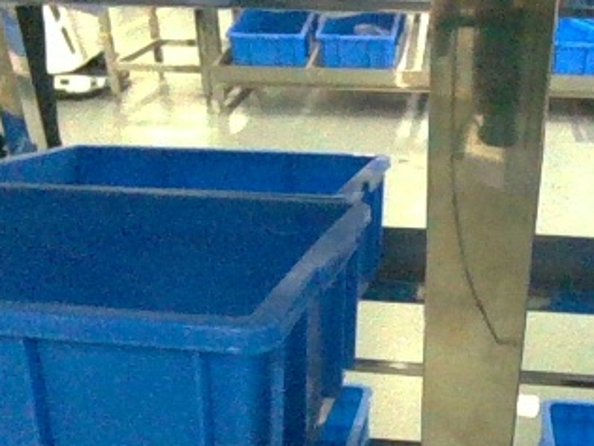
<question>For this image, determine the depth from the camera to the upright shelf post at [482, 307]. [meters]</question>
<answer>The camera is 0.279 m from the upright shelf post at [482, 307].</answer>
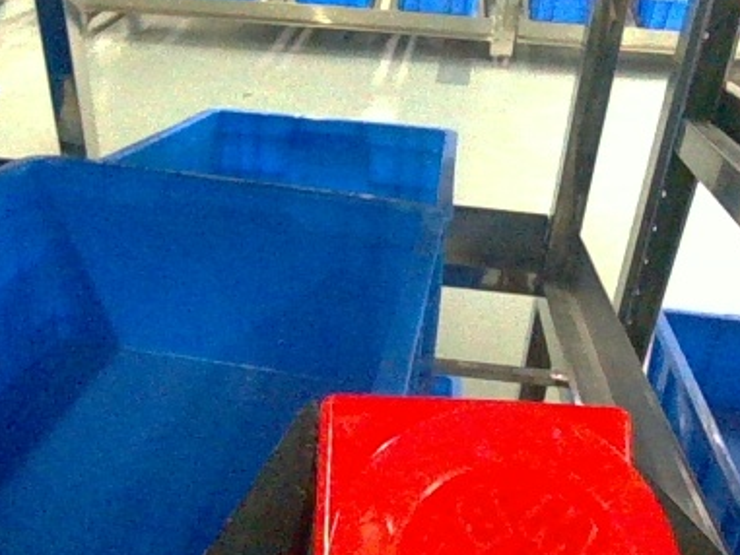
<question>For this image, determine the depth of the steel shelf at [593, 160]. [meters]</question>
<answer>The camera is 0.943 m from the steel shelf at [593, 160].</answer>
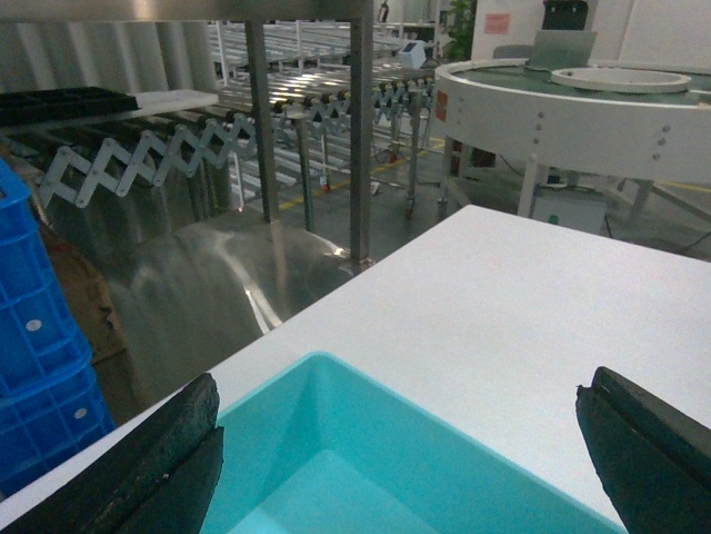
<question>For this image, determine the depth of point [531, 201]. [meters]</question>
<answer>The camera is 1.690 m from point [531, 201].</answer>
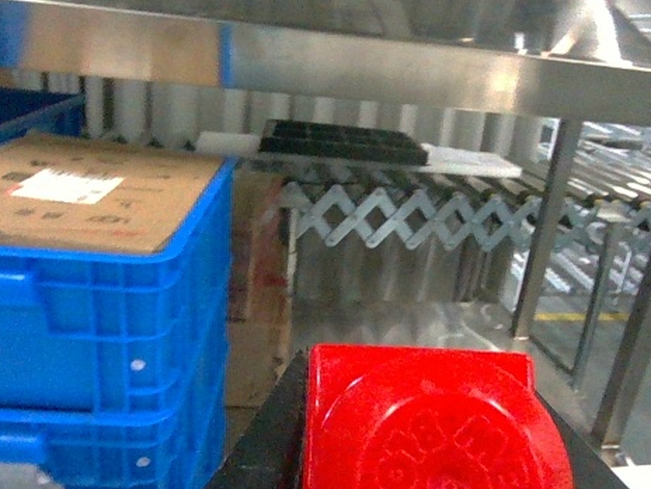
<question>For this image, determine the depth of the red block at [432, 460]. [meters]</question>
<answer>The camera is 0.063 m from the red block at [432, 460].</answer>
